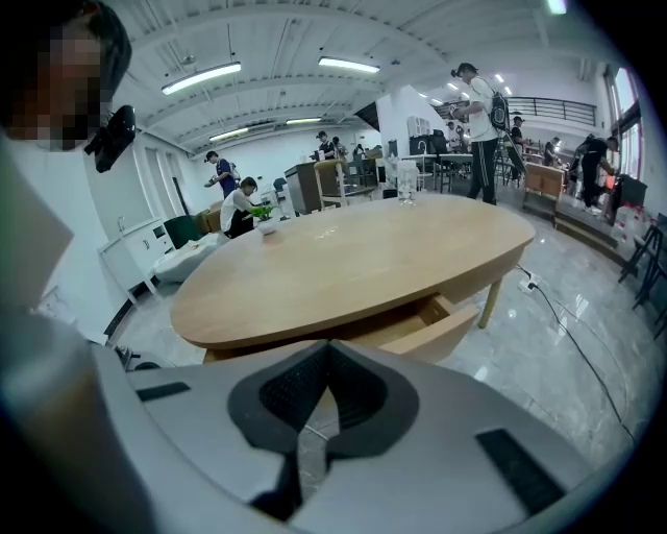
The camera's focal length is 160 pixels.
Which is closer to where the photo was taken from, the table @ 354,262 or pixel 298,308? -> pixel 298,308
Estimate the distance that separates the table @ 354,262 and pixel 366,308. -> approximately 9.8 centimetres
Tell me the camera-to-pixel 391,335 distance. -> approximately 23.2 centimetres
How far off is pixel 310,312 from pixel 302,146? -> approximately 588.4 centimetres
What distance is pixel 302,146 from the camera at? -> approximately 448.9 centimetres
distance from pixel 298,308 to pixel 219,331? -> approximately 10.8 centimetres
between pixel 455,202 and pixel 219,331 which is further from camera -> pixel 455,202
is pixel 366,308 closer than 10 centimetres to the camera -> no
